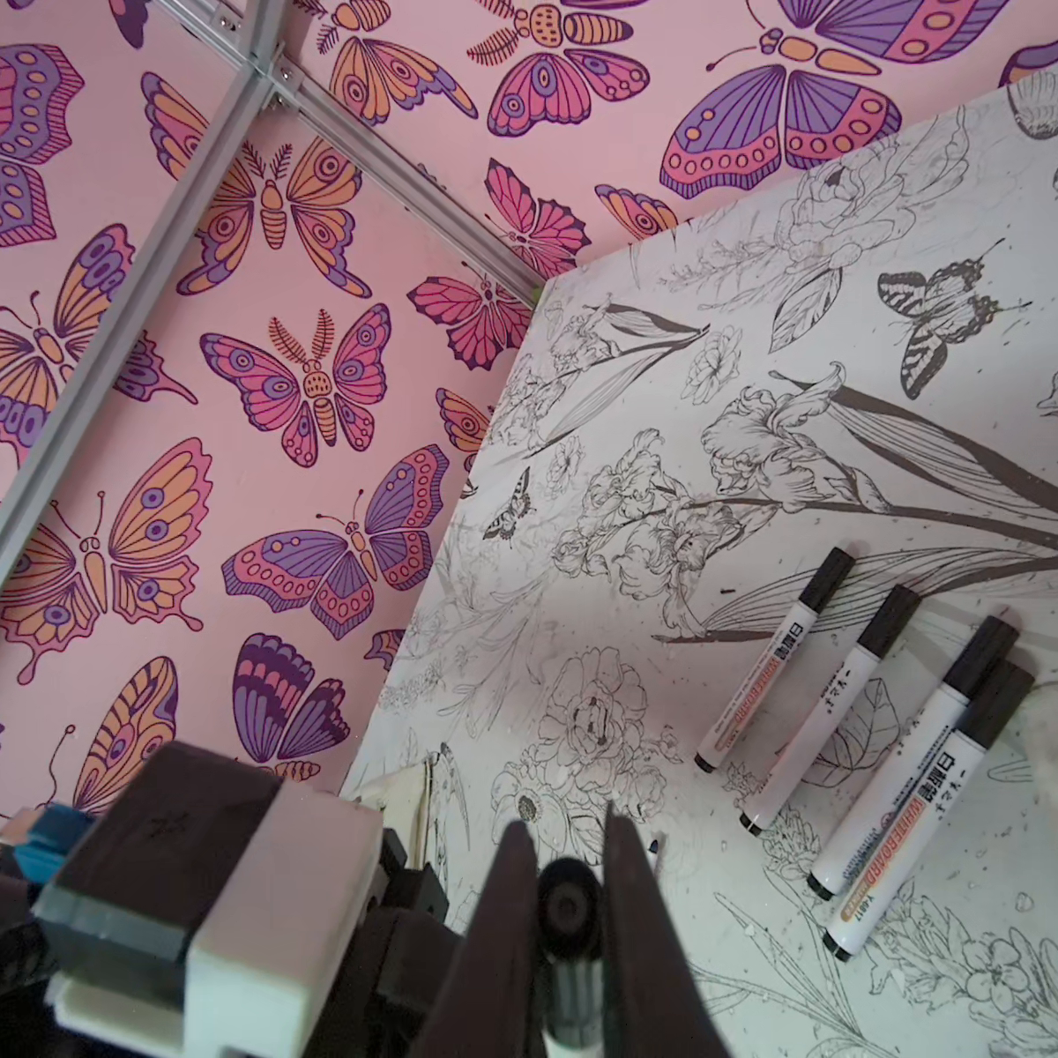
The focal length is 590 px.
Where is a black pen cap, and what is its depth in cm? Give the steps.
Pixel: (900, 604)
Edges: (869, 650), (911, 589)
Span in pixels = √((911 − 869)² + (650 − 589)²) = 74 px
Actual span ≈ 3.4 cm
Depth = focal length × actual span / span in pixels = 590 × 3.4 / 74 = 27.1 cm
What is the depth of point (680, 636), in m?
0.395
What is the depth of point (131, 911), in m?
0.091
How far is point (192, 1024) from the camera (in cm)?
9.6
